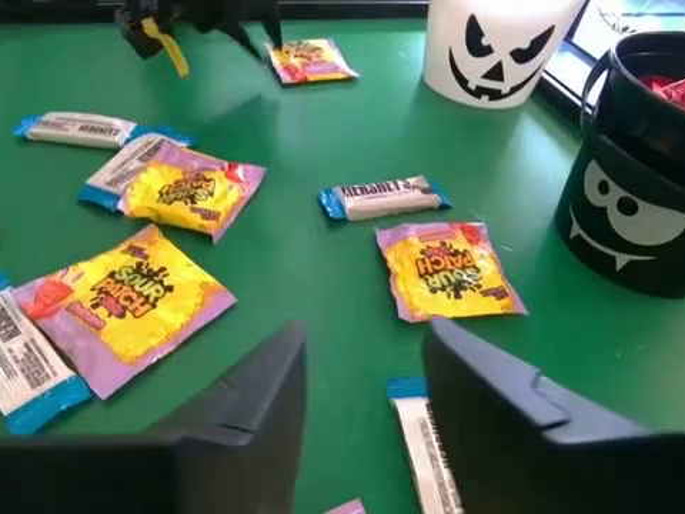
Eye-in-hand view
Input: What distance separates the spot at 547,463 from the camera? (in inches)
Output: 2.3 in
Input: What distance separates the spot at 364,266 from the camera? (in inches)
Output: 11.4 in
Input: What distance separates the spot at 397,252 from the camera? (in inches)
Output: 11.5 in
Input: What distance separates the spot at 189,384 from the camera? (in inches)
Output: 8.7 in
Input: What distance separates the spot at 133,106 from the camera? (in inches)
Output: 15.2 in
